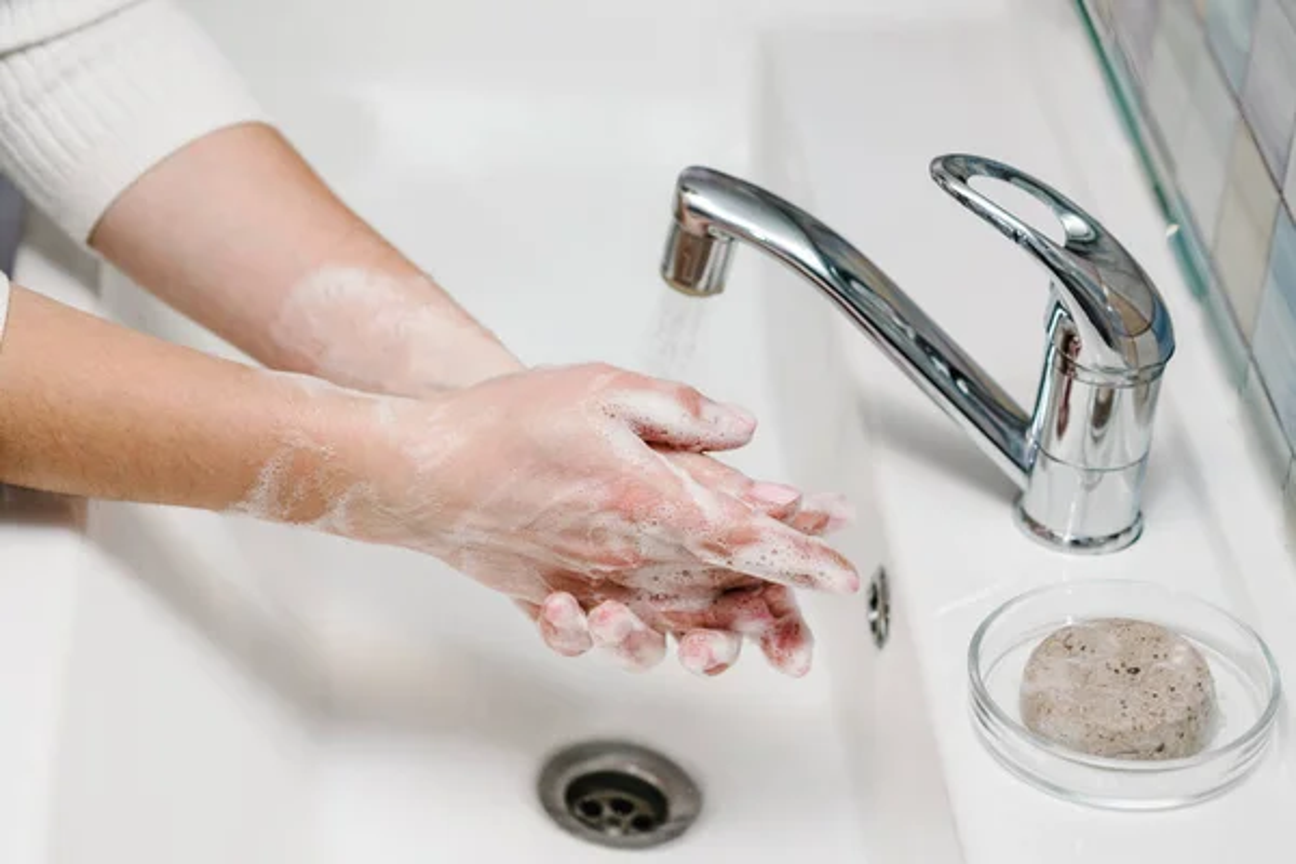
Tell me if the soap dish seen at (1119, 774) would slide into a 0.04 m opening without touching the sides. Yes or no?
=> No
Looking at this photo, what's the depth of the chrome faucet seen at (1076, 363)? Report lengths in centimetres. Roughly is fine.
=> ~103 cm
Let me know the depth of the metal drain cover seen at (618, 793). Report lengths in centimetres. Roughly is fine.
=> ~117 cm
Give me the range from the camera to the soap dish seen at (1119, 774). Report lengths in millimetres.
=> ~963 mm
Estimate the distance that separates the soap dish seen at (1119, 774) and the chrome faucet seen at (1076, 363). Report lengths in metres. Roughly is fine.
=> ~0.15 m
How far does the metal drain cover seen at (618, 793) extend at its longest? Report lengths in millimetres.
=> ~62 mm
